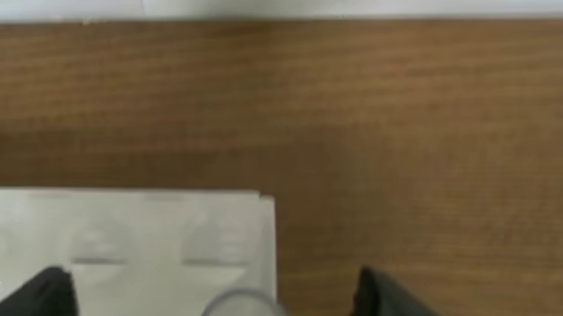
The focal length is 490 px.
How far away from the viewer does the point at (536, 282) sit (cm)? 23 cm
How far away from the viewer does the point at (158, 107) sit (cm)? 24 cm
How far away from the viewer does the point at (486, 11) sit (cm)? 28 cm
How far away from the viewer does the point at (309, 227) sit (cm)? 23 cm
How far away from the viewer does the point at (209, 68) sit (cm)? 26 cm
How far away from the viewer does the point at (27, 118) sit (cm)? 23 cm
